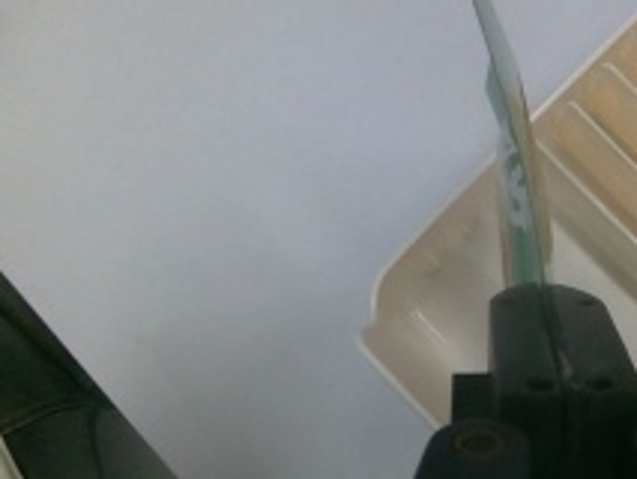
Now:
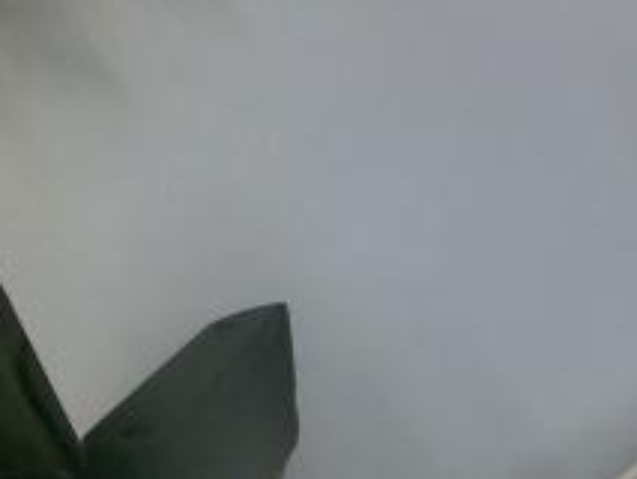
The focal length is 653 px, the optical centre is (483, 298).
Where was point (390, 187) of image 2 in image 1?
[229, 59]
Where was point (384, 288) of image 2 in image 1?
[239, 141]
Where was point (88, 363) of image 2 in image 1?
[23, 244]
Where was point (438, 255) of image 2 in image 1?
[276, 107]
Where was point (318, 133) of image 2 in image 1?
[163, 25]
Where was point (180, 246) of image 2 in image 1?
[74, 138]
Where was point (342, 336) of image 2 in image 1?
[214, 184]
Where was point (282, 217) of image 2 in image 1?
[149, 99]
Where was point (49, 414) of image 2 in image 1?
[14, 316]
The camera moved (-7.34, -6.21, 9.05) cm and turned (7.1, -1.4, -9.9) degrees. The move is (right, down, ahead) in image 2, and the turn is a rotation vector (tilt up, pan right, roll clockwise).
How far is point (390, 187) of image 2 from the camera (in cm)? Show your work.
In image 1: (229, 59)
Lens distortion: small
Without the rotation = (229, 59) rotated by (-7.1, 1.4, 9.9) degrees = (293, 112)
Parallax in x = 293 - 390 = -97 px
Pixels from centre = 293 - 483 = -190 px
Depth = (focal length × move right - pixels from centre × move ahead) / parallax = (653 × (-7.34) - (-190) × 9.05) / (-97) = (-4793.02 - (-1719.5)) / (-97) = -3073.52 / (-97) = 31.7 cm
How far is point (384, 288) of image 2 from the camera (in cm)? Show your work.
In image 1: (239, 141)
Lens distortion: small
Without the rotation = (239, 141) rotated by (-7.1, 1.4, 9.9) degrees = (285, 188)
Parallax in y = 188 - 288 = -100 px
Pixels from centre = 188 - 298 = -110 px
Depth = (focal length × move down - pixels from centre × move ahead) / parallax = (653 × (-6.21) - (-110) × 9.05) / (-100) = (-4055.13 - (-995.5)) / (-100) = -3059.63 / (-100) = 30.6 cm
